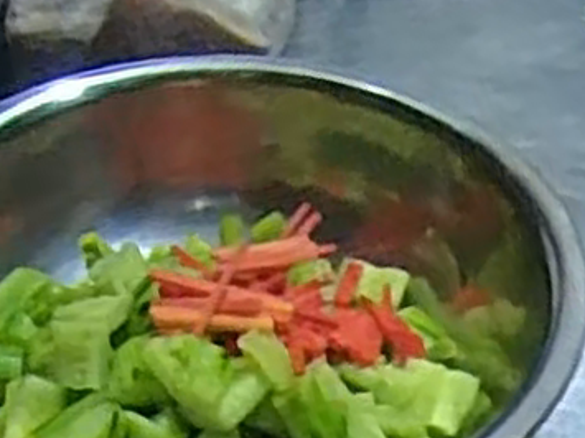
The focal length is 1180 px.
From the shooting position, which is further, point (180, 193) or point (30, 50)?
point (30, 50)

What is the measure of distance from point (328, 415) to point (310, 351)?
2.7 centimetres

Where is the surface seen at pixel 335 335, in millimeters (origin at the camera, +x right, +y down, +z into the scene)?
(15, 42, 432)

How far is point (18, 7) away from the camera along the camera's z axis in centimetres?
61.2

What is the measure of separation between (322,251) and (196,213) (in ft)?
0.22

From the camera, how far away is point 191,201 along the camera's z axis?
51.9 centimetres

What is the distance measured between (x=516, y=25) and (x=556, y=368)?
368 mm

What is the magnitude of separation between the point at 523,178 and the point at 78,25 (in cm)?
24.1

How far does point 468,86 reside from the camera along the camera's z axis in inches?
25.80

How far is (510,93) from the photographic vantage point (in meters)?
0.65

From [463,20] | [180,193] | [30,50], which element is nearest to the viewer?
[180,193]

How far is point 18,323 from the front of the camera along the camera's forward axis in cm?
46.4

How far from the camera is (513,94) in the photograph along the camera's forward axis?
2.129ft

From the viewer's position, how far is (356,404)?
40.2cm

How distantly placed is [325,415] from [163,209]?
156 millimetres

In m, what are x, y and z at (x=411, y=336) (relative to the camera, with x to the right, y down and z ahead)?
(0.045, 0.045, 0.455)

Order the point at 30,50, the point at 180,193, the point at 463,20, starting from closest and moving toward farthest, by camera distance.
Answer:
the point at 180,193, the point at 30,50, the point at 463,20

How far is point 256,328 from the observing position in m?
0.41

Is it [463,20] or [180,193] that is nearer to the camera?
[180,193]

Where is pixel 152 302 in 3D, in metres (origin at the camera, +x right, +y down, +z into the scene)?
(-0.051, 0.030, 0.428)

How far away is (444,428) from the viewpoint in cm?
42.3

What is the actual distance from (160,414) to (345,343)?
3.08 inches
